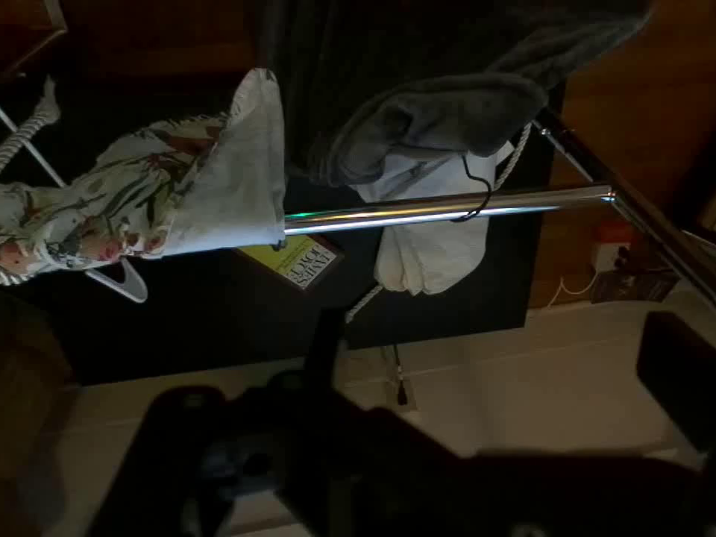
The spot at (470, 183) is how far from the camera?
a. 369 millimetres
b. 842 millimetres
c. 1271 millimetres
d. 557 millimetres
b.
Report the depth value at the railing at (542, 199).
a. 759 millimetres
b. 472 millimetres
b.
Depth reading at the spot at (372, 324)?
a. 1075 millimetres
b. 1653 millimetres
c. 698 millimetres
a.
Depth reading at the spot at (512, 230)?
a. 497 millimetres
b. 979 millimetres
b.
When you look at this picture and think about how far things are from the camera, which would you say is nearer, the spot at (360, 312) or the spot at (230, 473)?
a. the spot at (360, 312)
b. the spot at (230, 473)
b.
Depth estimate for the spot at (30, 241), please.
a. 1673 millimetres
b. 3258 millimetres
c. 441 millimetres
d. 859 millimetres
c.
